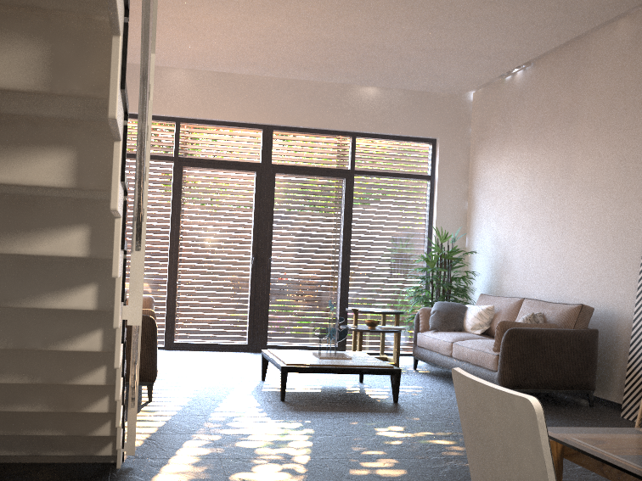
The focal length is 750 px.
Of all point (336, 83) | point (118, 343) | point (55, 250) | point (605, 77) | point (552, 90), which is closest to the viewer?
point (55, 250)

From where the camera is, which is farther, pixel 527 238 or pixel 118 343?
pixel 527 238

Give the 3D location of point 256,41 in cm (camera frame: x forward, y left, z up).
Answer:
(775, 67, 205)

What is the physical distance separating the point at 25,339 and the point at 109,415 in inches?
40.4

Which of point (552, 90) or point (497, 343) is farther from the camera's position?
point (552, 90)

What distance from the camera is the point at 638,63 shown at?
6785mm

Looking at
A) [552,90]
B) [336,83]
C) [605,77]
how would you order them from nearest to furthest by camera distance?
[605,77]
[552,90]
[336,83]

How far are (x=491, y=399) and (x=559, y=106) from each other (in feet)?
23.1

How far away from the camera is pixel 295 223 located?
384 inches

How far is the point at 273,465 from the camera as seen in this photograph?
4.23 metres

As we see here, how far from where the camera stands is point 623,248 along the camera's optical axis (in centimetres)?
682

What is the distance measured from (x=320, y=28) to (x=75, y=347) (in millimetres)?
5279

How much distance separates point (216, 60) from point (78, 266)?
21.5 ft

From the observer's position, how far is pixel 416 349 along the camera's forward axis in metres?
8.59

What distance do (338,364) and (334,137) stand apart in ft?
13.9

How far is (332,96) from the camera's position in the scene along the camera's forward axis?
9721 mm

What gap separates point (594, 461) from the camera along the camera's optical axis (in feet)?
6.32

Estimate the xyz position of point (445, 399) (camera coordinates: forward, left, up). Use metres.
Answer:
(6.79, -1.11, -1.43)

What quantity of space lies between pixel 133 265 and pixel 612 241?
17.8 feet

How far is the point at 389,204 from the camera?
1005 cm

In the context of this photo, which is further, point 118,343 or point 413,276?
point 413,276

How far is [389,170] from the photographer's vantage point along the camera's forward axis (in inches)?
396

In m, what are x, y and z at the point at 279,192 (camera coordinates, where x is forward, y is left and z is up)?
(9.72, 0.53, 0.61)
